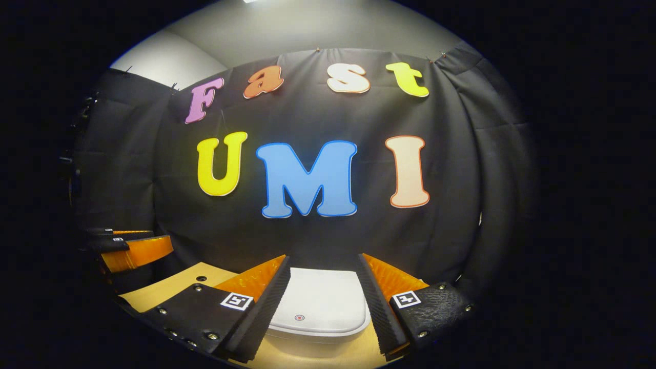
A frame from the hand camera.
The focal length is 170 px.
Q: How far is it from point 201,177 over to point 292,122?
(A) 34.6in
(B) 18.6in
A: (B)
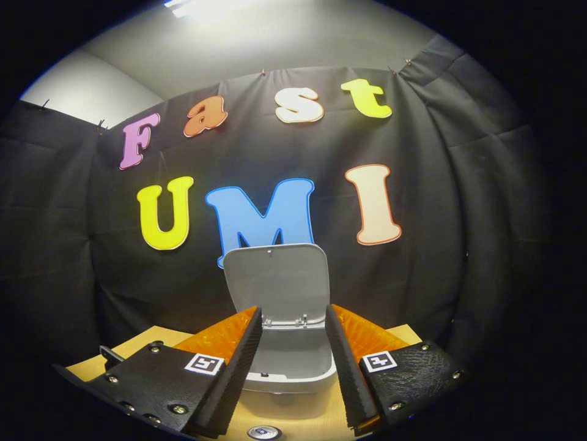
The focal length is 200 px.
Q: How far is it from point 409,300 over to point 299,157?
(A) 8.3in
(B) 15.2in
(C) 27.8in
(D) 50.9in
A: (C)
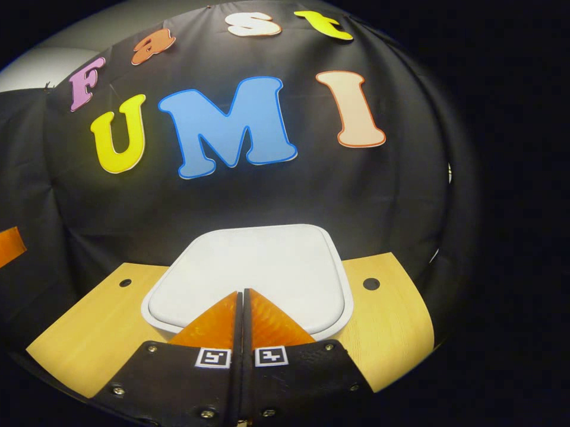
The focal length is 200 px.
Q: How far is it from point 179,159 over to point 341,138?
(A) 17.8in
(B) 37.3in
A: (A)
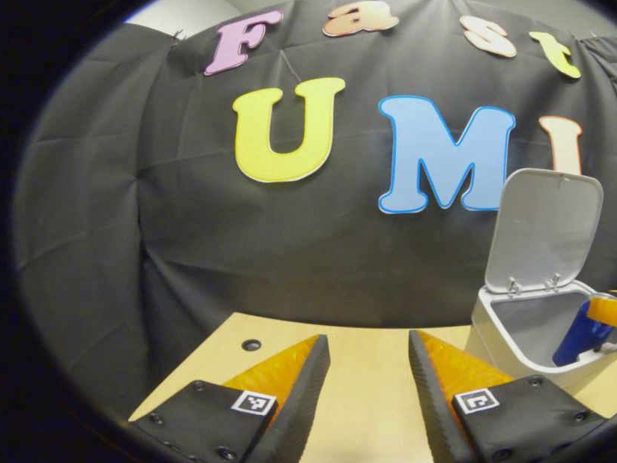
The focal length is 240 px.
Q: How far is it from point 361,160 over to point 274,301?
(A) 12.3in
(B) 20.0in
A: (B)
